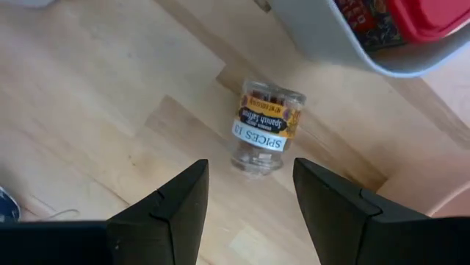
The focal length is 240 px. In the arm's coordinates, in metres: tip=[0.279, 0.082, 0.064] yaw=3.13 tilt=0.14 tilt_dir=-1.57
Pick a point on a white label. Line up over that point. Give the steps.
White label: at (272, 142)
Going straight down, the gripper lands at: (250, 148)
Offset right in the picture ≈ 0.012 m
Offset up in the picture ≈ 0.004 m
Picture right, in the arm's axes = (cos(yaw), sin(yaw)) = (cos(3.13), sin(3.13)) = (-1.000, 0.012)
Picture up, in the arm's axes = (-sin(yaw), cos(yaw)) = (-0.012, -1.000)
Move = offset right × picture right + offset up × picture up = 0.012 × (-1.000, 0.012) + 0.004 × (-0.012, -1.000) = (-0.012, -0.004) m
New position = tip + move = (0.279, 0.082) + (-0.012, -0.004) = (0.267, 0.078) m
Distance to move = √((-0.012)² + (-0.004)²) = 0.013 m
Lined up before the move (within 0.02 m)? 0.013 < 0.02, so yes
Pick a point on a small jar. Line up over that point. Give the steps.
Small jar: at (272, 104)
Going straight down, the gripper lands at: (250, 148)
Offset right in the picture ≈ 0.012 m
Offset up in the picture ≈ 0.027 m
Picture right, in the arm's axes = (cos(yaw), sin(yaw)) = (cos(3.13), sin(3.13)) = (-1.000, 0.012)
Picture up, in the arm's axes = (-sin(yaw), cos(yaw)) = (-0.012, -1.000)
Move = offset right × picture right + offset up × picture up = 0.012 × (-1.000, 0.012) + 0.027 × (-0.012, -1.000) = (-0.012, -0.027) m
New position = tip + move = (0.279, 0.082) + (-0.012, -0.027) = (0.267, 0.055) m
Distance to move = √((-0.012)² + (-0.027)²) = 0.030 m
Lined up before the move (within 0.02 m)? 0.030 ≥ 0.02, so no
